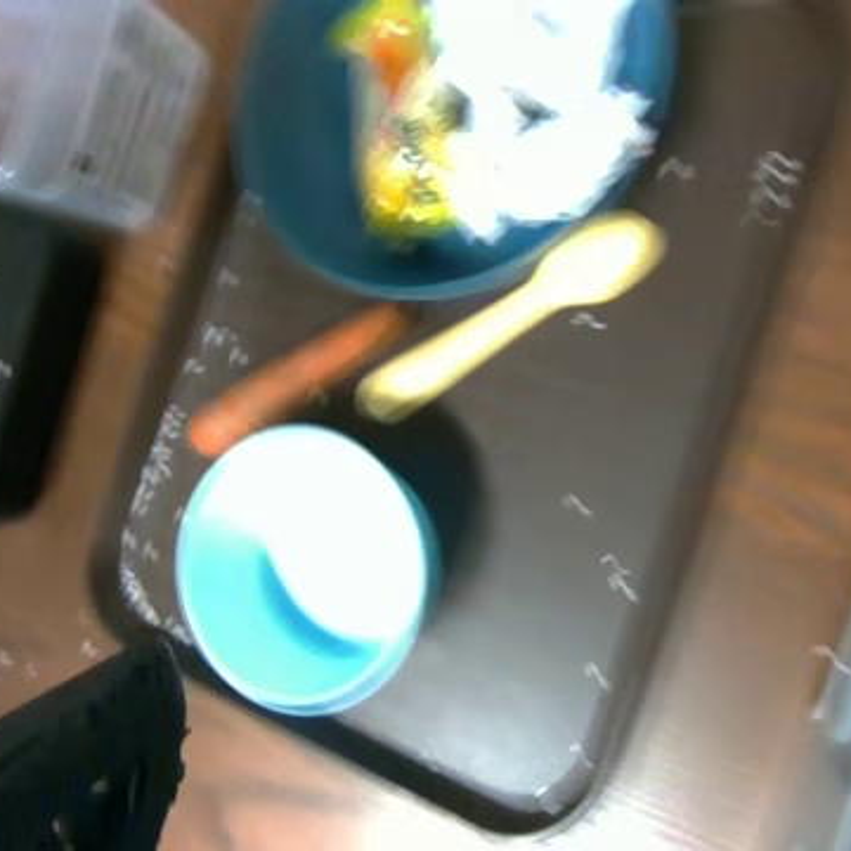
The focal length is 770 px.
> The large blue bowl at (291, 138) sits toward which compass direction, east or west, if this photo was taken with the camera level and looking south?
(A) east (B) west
(A) east
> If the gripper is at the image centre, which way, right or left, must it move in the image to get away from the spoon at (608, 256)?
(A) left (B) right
(A) left
